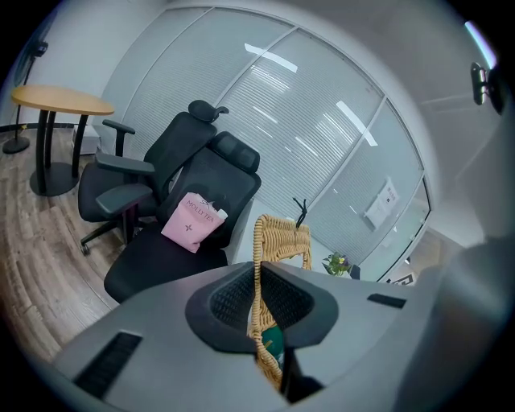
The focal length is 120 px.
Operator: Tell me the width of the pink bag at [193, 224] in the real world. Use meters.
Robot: Roughly 0.205 m
